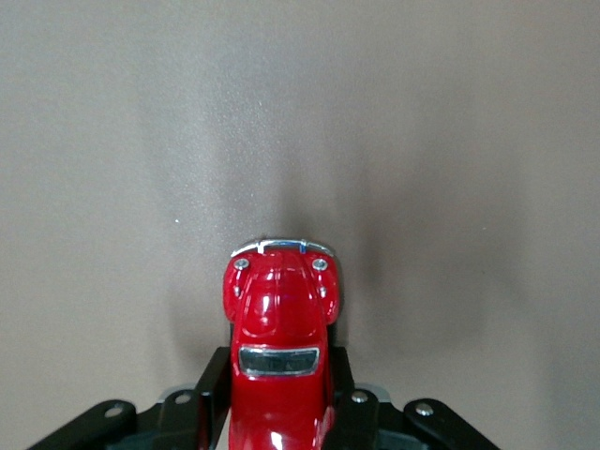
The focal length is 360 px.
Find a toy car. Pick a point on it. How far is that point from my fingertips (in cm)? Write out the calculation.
Where the fingertips would meet: pixel (280, 366), depth ≈ 16.4 cm
Toy car: pixel (279, 283), depth ≈ 13.1 cm
Forward = object depth − fingertip depth = 13.1 − 16.4 = -3.3 cm
Right of the fingertips ≈ 0.2 cm
Down from the fingertips ≈ -4.3 cm
Distance = √(forward² + right² + down²) = √((-3.3)² + 0.2² + (-4.3)²) = 5.4 cm
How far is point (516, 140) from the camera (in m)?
0.153
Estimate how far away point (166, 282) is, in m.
0.160
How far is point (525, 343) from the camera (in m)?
0.165
